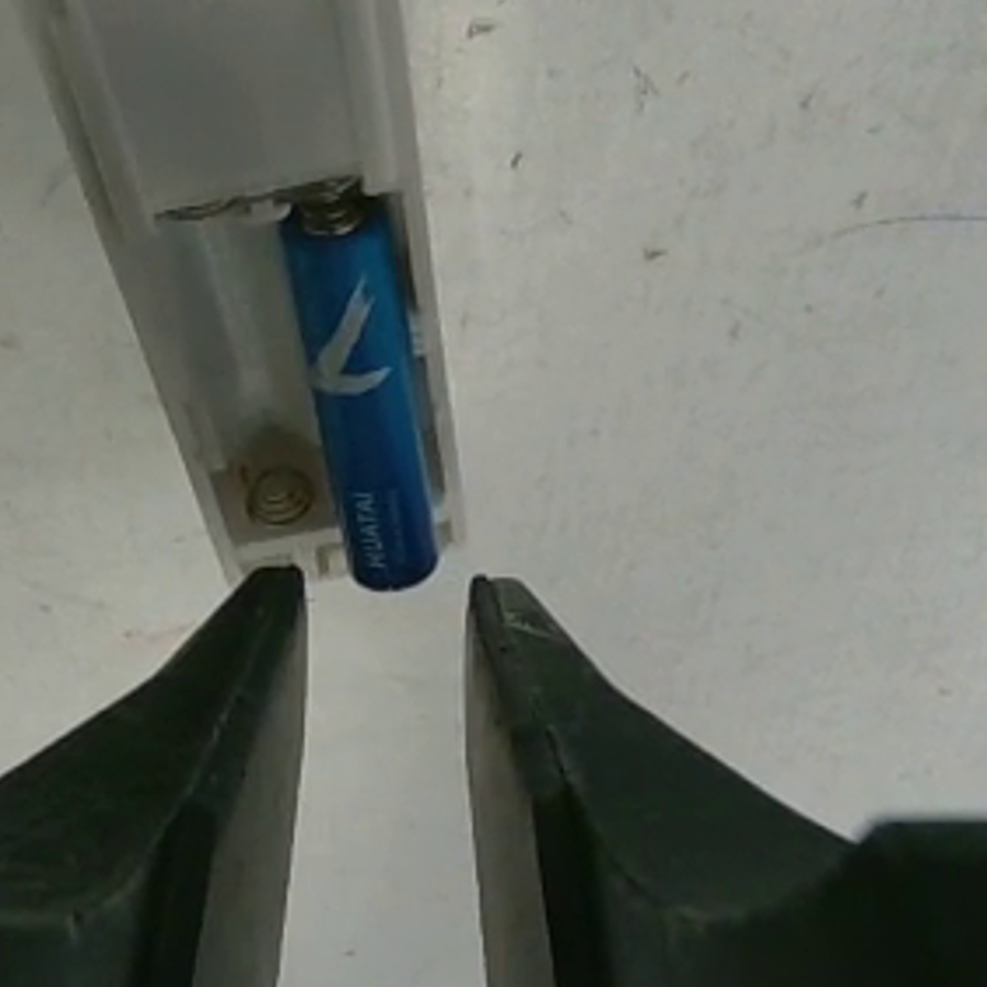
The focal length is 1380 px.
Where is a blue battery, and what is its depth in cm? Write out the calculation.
Pixel: (341, 264)
Edge pixels: (316, 400), (419, 379)
Size in the image = sqrt((419 - 316)^2 + (400 - 379)^2) = 105 px
Real size: about 1.0 cm
Depth = focal length * real size / size in the image = 1380 * 1.0 / 105 = 13.1 cm
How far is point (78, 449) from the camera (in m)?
0.17
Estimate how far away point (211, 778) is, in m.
0.09
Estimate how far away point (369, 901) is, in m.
0.30
